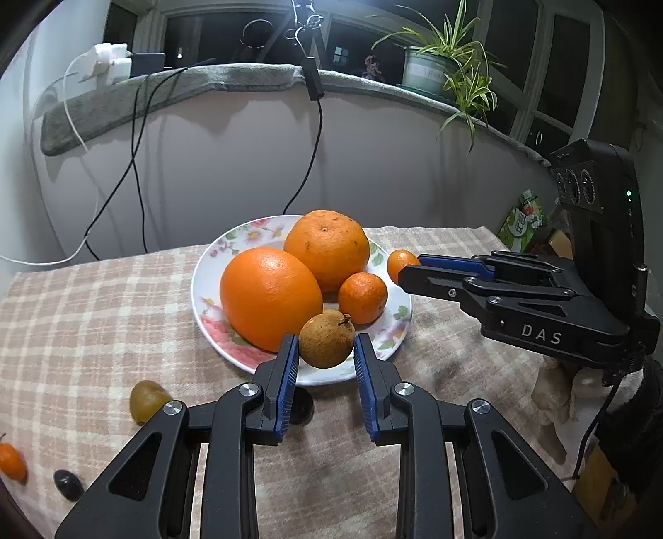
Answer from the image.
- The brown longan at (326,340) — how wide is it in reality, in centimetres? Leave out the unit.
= 2.6
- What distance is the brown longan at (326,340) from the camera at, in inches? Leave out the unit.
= 4.4
